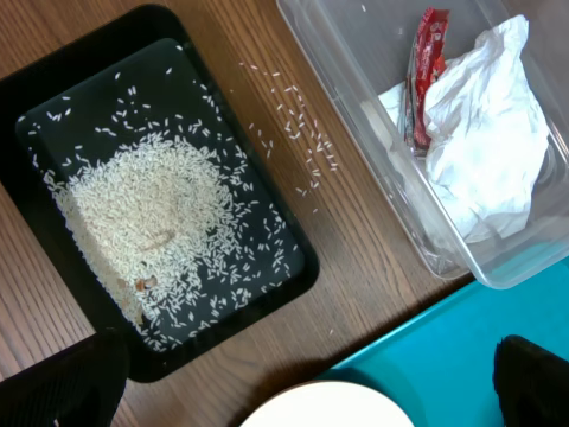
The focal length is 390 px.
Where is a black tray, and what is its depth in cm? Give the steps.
Position in the image: (144, 34)
Endpoints: (59, 50), (228, 336)
Apparent size = √((228 − 59)² + (336 − 50)²) = 332 px
Actual size ≈ 27.6 cm
Depth = focal length × actual size ÷ apparent size = 390 × 27.6 ÷ 332 = 32.4 cm
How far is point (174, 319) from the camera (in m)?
0.35
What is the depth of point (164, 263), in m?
0.35
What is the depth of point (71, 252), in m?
0.34
